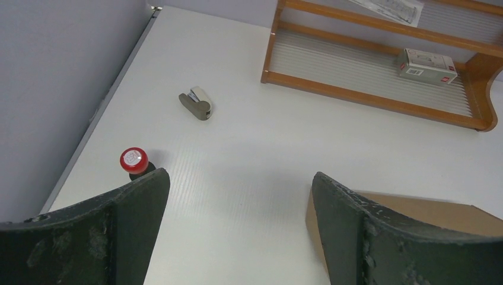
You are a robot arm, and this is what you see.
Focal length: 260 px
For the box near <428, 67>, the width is 2.5 in.
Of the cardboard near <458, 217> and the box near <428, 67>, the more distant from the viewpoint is the box.
